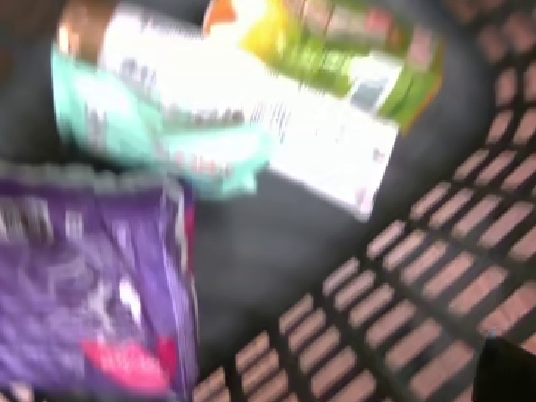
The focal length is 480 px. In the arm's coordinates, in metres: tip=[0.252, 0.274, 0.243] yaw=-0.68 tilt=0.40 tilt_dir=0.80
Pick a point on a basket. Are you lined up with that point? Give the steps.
Basket: at (529, 256)
Spot straight below the gripper: (201, 227)
Gap right in the picture ≈ 0.133 m
Gap up in the picture ≈ 0.006 m, after correcting for the viewing angle (in raw pixels, the point is below the landing spot)
Picture right, in the arm's axes = (cos(yaw), sin(yaw)) = (cos(-0.68), sin(-0.68)) = (0.778, -0.629)
Picture up, in the arm's axes = (-sin(yaw), cos(yaw)) = (0.629, 0.778)
Move = gap right * picture right + gap up * picture up = 0.133 * (0.778, -0.629) + 0.006 * (0.629, 0.778) = (0.107, -0.079) m
New position = tip + move = (0.252, 0.274) + (0.107, -0.079) = (0.359, 0.195) m
Distance to move = sqrt(0.107^2 + (-0.079)^2) = 0.133 m
Lined up (within 0.02 m)? 0.133 >= 0.02, so no
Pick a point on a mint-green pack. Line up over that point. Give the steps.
Mint-green pack: at (118, 126)
Spot straight below the gripper: (201, 227)
Gap right in the picture ≈ -0.047 m
Gap up in the picture ≈ 0.062 m
Picture right, in the arm's axes = (cos(yaw), sin(yaw)) = (cos(-0.68), sin(-0.68)) = (0.778, -0.629)
Picture up, in the arm's axes = (-sin(yaw), cos(yaw)) = (0.629, 0.778)
Move = gap right * picture right + gap up * picture up = -0.047 * (0.778, -0.629) + 0.062 * (0.629, 0.778) = (0.002, 0.078) m
New position = tip + move = (0.252, 0.274) + (0.002, 0.078) = (0.254, 0.352) m
Distance to move = sqrt(0.002^2 + 0.078^2) = 0.078 m
Lined up already (within 0.02 m)? 0.078 >= 0.02, so no
